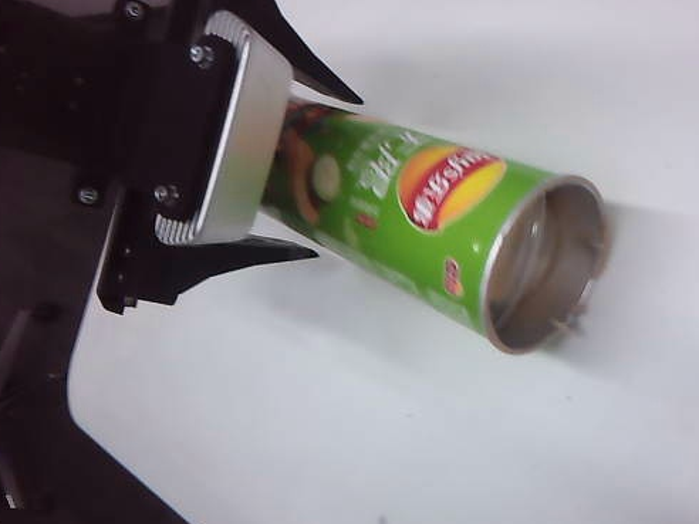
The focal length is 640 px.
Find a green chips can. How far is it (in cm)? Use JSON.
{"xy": [495, 240], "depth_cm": 21.6}
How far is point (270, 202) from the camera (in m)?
0.311
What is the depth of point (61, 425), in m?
1.946
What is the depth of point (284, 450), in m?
0.360
